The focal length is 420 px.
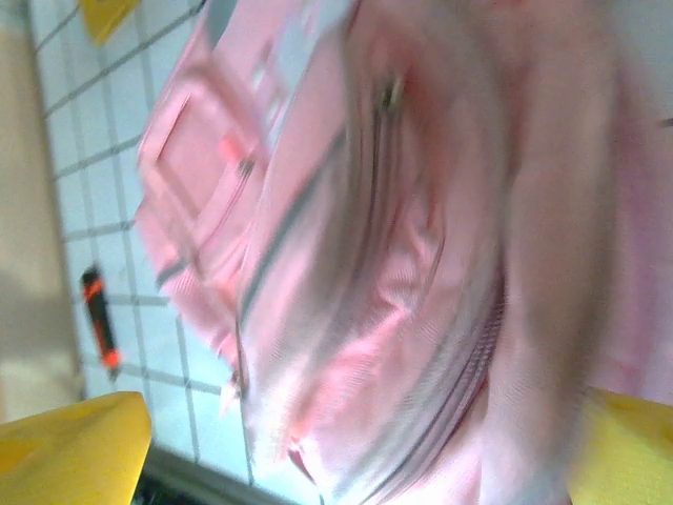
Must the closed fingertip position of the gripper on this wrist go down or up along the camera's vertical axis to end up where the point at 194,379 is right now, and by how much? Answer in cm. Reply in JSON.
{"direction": "down", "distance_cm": 11.0}

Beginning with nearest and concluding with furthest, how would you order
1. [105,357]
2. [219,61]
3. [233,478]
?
1. [219,61]
2. [233,478]
3. [105,357]

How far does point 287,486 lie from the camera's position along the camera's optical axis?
1.356 feet

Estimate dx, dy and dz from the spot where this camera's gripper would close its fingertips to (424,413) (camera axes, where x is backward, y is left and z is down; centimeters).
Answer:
(-9.7, -3.8, 3.8)

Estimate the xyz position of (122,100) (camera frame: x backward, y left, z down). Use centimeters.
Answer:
(-51.7, 26.8, -19.6)

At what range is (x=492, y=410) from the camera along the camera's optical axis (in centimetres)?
18.0

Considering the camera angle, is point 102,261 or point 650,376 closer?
point 650,376

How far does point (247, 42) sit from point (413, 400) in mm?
261

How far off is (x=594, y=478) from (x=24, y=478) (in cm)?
9.6

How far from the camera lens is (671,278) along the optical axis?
0.211 metres

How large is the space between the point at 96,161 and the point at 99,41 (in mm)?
154

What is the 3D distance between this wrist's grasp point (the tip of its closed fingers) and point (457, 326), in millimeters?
106

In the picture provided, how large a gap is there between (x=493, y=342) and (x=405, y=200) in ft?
0.249

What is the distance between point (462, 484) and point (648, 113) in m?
0.210

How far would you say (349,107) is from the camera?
0.189 metres

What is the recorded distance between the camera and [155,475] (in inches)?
22.45

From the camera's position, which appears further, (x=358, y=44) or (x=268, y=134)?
(x=268, y=134)

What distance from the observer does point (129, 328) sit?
570mm

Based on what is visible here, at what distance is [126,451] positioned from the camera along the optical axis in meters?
0.086

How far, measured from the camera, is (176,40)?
0.441m

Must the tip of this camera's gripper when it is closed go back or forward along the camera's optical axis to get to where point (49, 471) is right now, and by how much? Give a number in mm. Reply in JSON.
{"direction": "back", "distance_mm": 29}

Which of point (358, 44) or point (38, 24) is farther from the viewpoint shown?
point (38, 24)

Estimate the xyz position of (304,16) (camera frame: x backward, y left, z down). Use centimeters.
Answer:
(-25.3, 1.9, -14.8)

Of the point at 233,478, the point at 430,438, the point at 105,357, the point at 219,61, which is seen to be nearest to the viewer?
the point at 430,438

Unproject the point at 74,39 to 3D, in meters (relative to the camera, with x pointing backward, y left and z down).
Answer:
(-0.576, 0.367, -0.305)

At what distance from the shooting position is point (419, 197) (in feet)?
0.646
